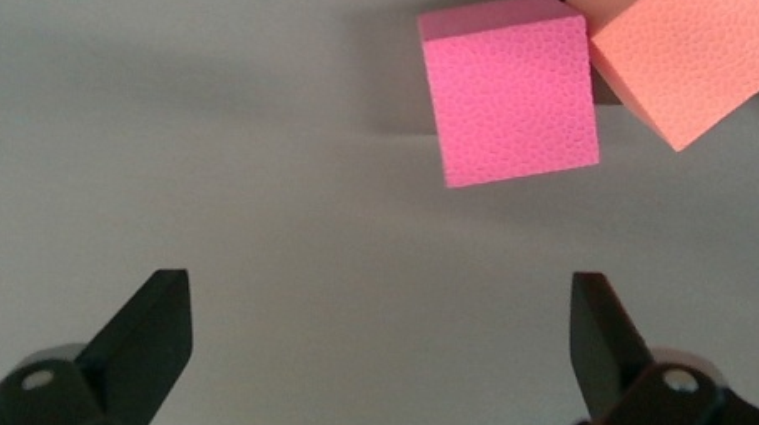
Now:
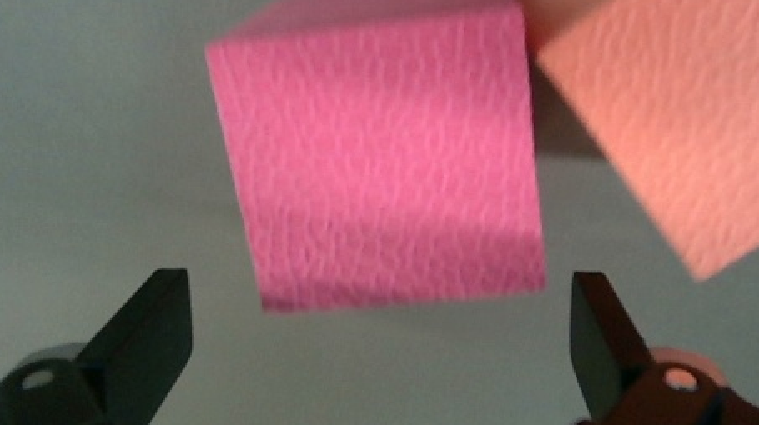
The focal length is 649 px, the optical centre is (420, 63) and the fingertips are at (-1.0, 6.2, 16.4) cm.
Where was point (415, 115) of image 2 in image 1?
[531, 73]
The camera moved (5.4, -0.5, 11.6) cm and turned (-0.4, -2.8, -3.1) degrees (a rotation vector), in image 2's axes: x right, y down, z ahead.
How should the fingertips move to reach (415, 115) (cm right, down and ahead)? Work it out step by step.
Match in image 1: (531, 73)
Lens distortion: small
With the camera's turn undone = (531, 73) rotated by (0.4, 2.8, 3.1) degrees = (563, 75)
Disparity in x = 563 − 415 = 148 px
Pixels from centre = 563 − 420 = 143 px
Depth = (focal length × move right − pixels from centre × move ahead) / disparity = (649 × 5.4 − 143 × 11.6) / 148 = (3504.6 − 1658.8) / 148 = 1845.8 / 148 = 12.5 cm
Right of the camera = (x − centre x) × depth / focal length = (415 − 420) × 12.5 / 649 = -0.1 cm
Down from the camera = (y − centre y) × depth / focal length = (115 − 63) × 12.5 / 649 = 1.0 cm
From the fingertips = (right, down, depth) − fingertips = (-0.1, 1.0, 12.5) − (-1.0, 6.2, 16.4) = (0.9, -5.2, -3.9) cm
If I closed now, would that point be between the fingertips? no
